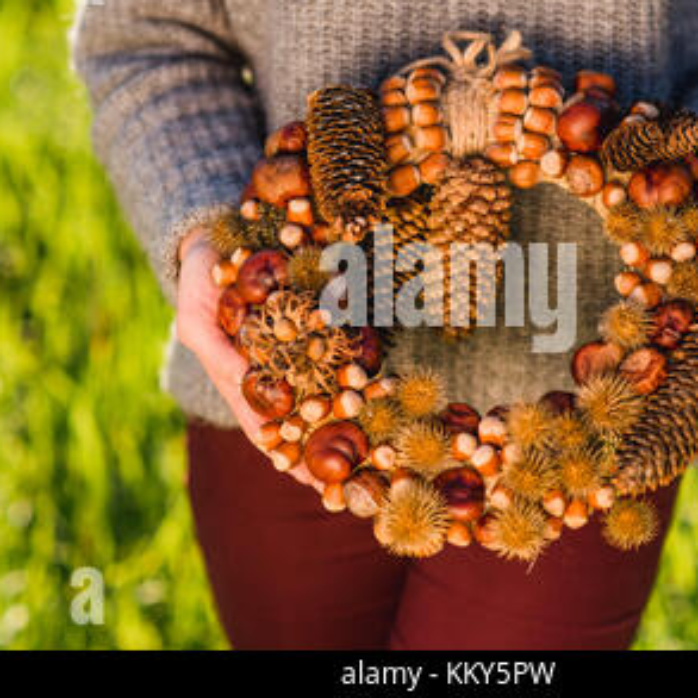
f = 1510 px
- Which lies at a shorter distance from the camera: the red trousers at (384, 591) or the wreath at (441, 203)?
= wreath
- Which lies at a shorter distance from the camera: the surface at (463, 420) or the surface at (603, 568)?
= surface at (463, 420)
- Which lies at a shorter distance from the camera: the chestnut at (334, 451) or the surface at (156, 501)?
= chestnut at (334, 451)
